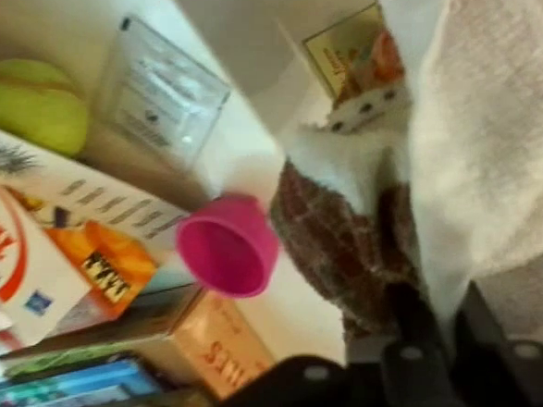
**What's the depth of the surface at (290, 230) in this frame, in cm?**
Looks like 17.0cm.

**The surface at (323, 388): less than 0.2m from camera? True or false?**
True

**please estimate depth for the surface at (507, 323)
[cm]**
It's roughly 14.3cm from the lens.

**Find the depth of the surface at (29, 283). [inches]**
Depth: 15.1in.

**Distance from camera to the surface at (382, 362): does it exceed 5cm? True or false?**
True

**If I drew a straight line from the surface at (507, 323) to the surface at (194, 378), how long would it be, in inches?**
Roughly 12.5in in a straight line.

